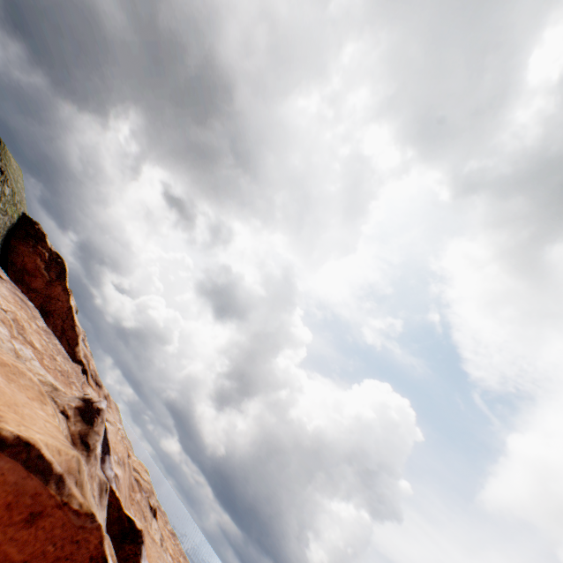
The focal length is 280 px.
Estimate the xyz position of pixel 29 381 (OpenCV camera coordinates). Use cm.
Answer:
(-1017, 405, 1138)

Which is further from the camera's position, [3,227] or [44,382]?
[3,227]

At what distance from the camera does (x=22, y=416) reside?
29.1 feet

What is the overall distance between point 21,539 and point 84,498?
64.7 inches

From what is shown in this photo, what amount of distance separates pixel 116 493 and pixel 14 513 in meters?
24.9

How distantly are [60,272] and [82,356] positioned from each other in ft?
48.6

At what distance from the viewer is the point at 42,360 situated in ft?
86.0

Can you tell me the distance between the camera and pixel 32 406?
9.96m

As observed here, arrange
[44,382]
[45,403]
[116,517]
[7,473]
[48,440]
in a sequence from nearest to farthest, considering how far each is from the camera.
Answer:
[7,473] < [48,440] < [45,403] < [44,382] < [116,517]

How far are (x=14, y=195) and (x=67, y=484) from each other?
52.0m

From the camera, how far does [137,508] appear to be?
3334cm

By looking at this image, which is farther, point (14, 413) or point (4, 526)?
point (14, 413)

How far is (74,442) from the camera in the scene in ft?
66.4

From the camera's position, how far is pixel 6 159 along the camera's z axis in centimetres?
4423

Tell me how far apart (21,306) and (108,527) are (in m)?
22.9

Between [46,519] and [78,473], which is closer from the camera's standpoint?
[46,519]

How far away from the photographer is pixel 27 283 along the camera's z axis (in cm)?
4219

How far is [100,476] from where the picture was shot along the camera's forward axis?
2170 centimetres

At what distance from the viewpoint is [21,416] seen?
884cm

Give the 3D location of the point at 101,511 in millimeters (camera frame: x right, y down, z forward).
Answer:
(-13266, 16894, 20712)

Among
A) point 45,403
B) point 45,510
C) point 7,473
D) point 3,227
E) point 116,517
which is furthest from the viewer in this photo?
point 3,227

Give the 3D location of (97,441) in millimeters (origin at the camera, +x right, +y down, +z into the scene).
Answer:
(-14341, 12485, 21965)

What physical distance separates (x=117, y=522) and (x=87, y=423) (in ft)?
36.6
